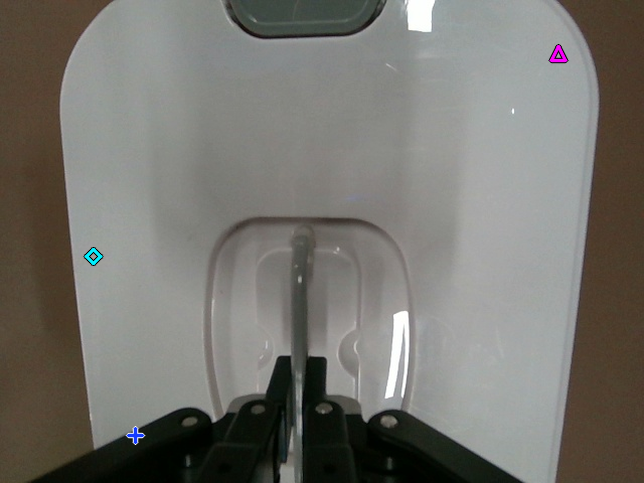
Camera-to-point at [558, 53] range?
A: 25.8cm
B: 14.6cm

B

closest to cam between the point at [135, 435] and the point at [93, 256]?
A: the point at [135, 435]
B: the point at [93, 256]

A

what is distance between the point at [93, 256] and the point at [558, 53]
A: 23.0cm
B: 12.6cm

A

